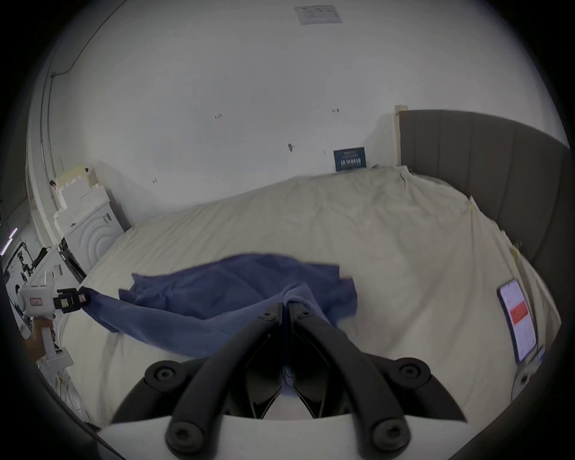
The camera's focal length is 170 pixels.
the depth at the surface at (355,140) (millimeters)? A rough figure will do. Leave out the unit.
788
the depth at the surface at (305,253) (millimeters)? A rough figure will do. Leave out the unit.
374
the depth at the surface at (406,106) (millimeters)? A rough figure will do. Leave out the unit.
571
the depth at the surface at (372,283) (millimeters)? A rough figure will do. Leave out the unit.
262
